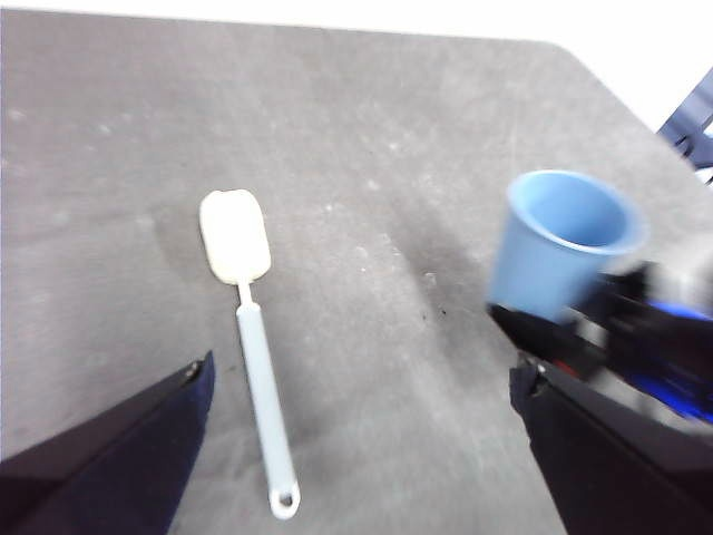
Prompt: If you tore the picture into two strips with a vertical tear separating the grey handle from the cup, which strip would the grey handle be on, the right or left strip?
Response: Left.

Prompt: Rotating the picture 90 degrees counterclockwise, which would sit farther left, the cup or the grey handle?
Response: The cup.

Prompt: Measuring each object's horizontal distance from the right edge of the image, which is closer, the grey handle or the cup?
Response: The cup.

